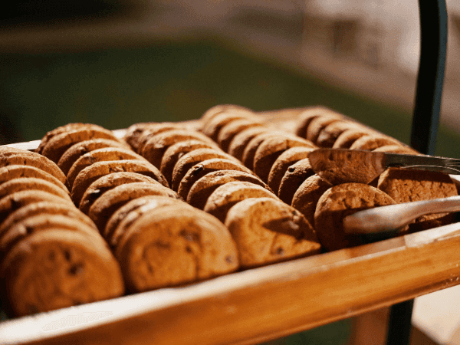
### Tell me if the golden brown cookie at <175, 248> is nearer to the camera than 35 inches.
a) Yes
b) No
a)

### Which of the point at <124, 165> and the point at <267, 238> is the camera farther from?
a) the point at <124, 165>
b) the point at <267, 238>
a)

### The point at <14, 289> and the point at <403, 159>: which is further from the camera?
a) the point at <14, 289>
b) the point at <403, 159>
b)

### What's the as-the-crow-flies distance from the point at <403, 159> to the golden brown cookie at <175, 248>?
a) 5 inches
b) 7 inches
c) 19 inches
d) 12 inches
b)

